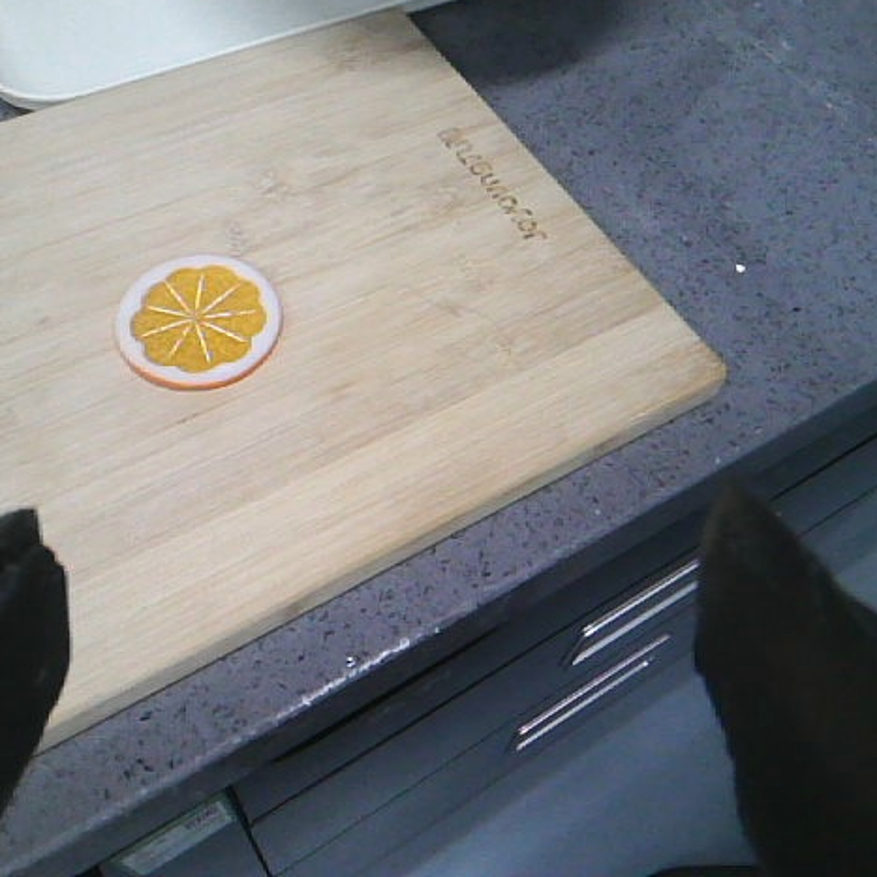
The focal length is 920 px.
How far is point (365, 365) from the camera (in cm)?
32.4
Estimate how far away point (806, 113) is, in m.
0.426
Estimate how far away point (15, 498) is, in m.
0.287
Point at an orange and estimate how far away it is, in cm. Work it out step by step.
Location: (200, 318)
Opposite edges: (117, 322), (280, 322)
Size in the image = 280 - 117 = 163 px
Actual size ≈ 5.6 cm
Depth = focal length · actual size / size in the image = 920 · 5.6 / 163 = 31.6 cm
